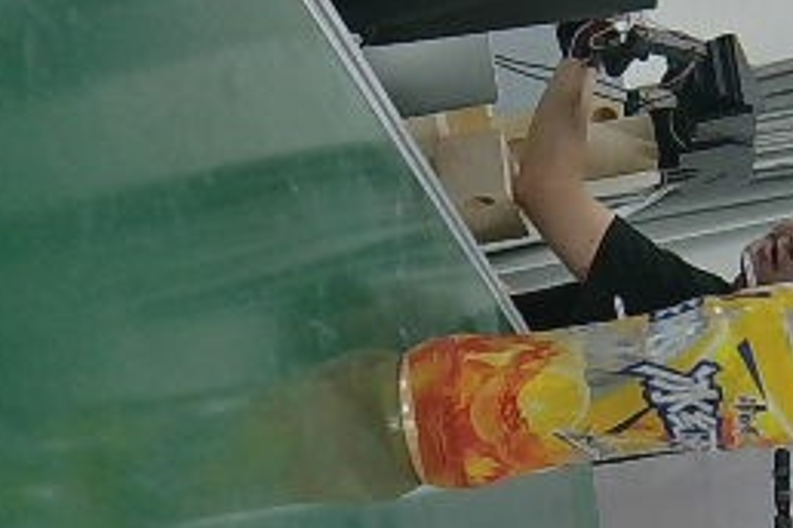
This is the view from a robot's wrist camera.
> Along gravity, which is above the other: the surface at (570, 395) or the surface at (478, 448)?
surface at (570, 395)
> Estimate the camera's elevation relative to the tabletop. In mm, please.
120
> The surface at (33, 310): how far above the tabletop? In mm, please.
0
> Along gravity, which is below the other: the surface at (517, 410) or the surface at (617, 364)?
surface at (517, 410)
